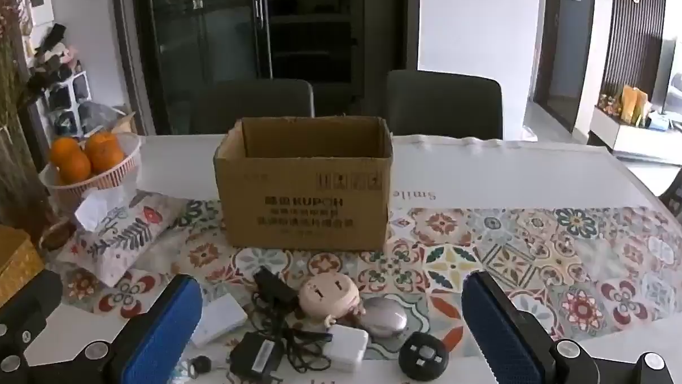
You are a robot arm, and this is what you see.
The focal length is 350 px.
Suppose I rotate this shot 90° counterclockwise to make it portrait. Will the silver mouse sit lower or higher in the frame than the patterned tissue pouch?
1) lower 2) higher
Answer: 2
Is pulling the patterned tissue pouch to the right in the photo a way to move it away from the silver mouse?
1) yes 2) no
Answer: 2
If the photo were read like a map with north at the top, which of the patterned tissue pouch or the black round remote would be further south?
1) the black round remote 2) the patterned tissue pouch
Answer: 1
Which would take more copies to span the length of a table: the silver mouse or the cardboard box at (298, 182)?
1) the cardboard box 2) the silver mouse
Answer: 2
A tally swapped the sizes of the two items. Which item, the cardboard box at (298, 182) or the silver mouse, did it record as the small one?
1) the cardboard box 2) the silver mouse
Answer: 1
